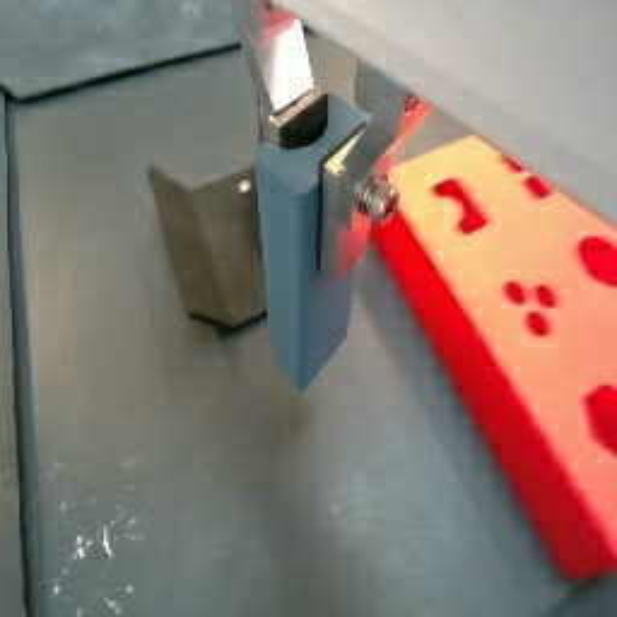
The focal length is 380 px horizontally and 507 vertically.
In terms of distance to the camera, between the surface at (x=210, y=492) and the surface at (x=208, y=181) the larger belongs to the surface at (x=208, y=181).
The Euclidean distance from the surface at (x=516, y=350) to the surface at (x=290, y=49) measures 18.8 centimeters.
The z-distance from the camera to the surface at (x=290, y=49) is 13.1 centimeters.
